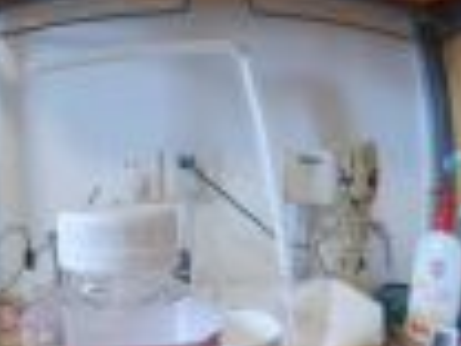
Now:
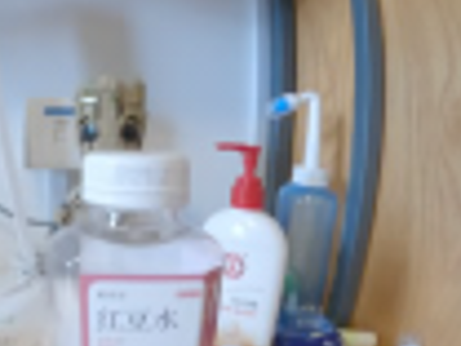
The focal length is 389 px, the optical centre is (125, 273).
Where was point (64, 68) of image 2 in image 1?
[301, 125]
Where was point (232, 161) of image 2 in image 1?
[415, 202]
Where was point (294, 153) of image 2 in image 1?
[459, 194]
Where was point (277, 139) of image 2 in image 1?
[444, 184]
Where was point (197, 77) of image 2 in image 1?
[389, 136]
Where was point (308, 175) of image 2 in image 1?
out of view
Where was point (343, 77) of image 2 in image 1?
out of view
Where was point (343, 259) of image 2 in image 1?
out of view
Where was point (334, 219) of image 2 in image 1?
out of view
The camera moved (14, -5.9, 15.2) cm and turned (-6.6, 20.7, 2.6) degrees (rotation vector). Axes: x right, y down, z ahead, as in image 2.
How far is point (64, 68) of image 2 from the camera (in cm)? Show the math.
In image 1: (301, 125)
Lens distortion: too large to triangulate
Depth by eye ≈ 42.6 cm
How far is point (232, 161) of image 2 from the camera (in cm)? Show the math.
In image 1: (415, 202)
Lens distortion: too large to triangulate
Depth by eye ≈ 51.3 cm
